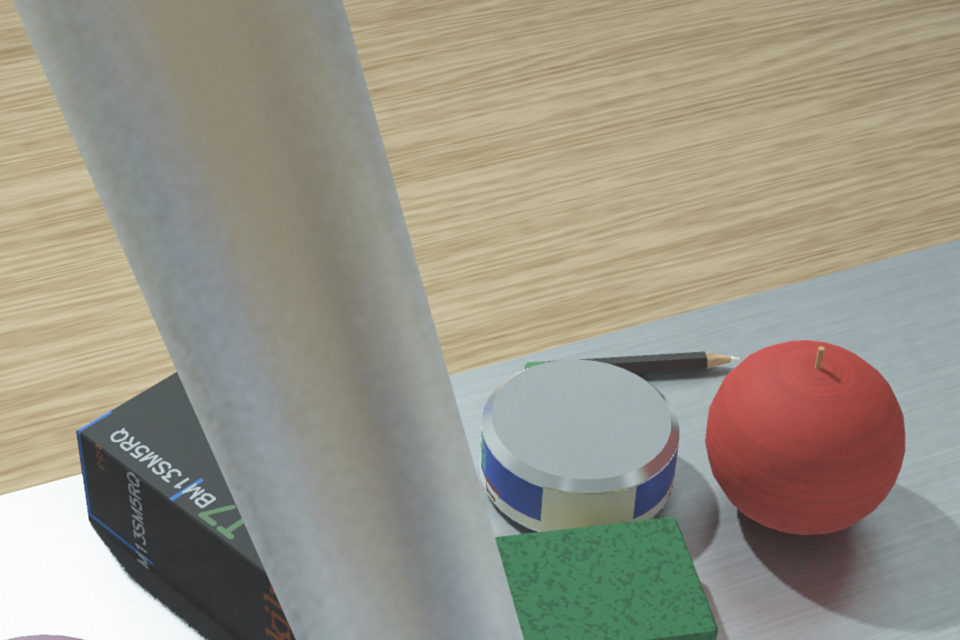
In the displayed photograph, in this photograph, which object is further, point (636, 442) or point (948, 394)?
point (948, 394)

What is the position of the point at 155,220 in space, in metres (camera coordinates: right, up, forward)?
(-0.054, 0.017, 0.311)

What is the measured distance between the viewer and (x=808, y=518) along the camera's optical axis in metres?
0.763

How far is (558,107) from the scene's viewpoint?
2.446m

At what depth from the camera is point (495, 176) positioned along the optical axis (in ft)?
7.599

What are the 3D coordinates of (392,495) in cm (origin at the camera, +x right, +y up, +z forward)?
(-1.7, -3.5, 36.8)

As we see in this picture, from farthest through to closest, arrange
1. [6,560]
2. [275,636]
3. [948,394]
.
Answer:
1. [948,394]
2. [6,560]
3. [275,636]

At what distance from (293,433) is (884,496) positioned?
47.5cm

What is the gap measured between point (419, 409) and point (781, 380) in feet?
1.386

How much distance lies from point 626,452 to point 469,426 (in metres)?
0.091

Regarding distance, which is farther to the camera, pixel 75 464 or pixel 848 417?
pixel 75 464

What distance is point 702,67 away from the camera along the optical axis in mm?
2537

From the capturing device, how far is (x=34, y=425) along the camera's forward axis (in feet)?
6.342

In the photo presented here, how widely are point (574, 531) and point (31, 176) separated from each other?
165.3 centimetres

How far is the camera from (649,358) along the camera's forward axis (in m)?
0.874

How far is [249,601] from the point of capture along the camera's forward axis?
718mm

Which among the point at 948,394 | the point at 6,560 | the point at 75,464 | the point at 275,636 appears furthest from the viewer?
the point at 75,464

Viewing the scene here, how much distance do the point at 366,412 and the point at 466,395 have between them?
0.513 metres

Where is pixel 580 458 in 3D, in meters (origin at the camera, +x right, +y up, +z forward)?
(0.042, -0.058, 0.780)

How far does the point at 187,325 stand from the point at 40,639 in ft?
1.020

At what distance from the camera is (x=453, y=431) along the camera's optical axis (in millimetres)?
380

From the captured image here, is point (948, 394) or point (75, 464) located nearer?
point (948, 394)

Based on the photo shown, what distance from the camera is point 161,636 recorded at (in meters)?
0.742
